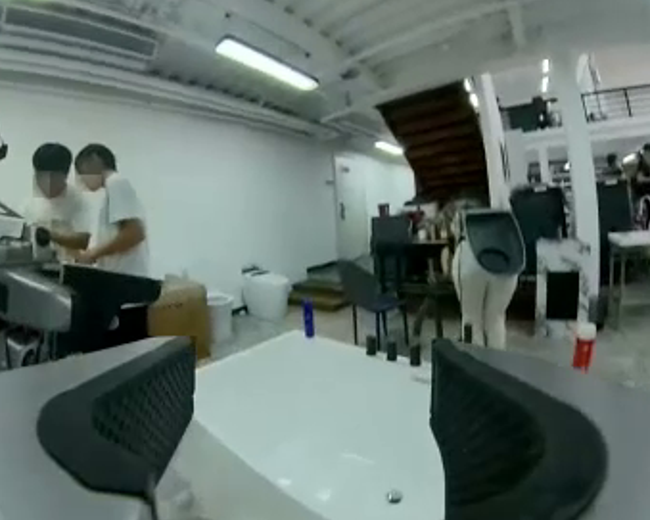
Input: How far from the camera would you say the bathtub located at (344, 457) is? Reply in plain English.
Output: Looking through the camera, the bathtub located at (344, 457) is about 0.71 m away.
Input: Determine whether the point at (570, 246) or the point at (185, 271) is closer to the camera. Reply in plain English.
Output: Of the point at (570, 246) and the point at (185, 271), the lower depth value goes to the point at (570, 246).
Input: How far back from the lens is the point at (372, 392)? Reply in plain English.
Output: In this image, the depth of the point at (372, 392) is roughly 1.00 m.
Input: What's the z-distance of the point at (213, 223) from the camera? Reply in plain English.
Output: The photo places the point at (213, 223) at a depth of 3.28 m.
Input: How far back from the lens is the point at (307, 2)? Reply in plain English.
Output: The estimated depth of the point at (307, 2) from the camera is 1.70 m.
Input: The point at (334, 144) vs the point at (77, 118): how much deeper into the scene is the first? Reply in plain English.
Output: Subtracting the depth of the point at (77, 118) from that of the point at (334, 144) gives 3.10 m.
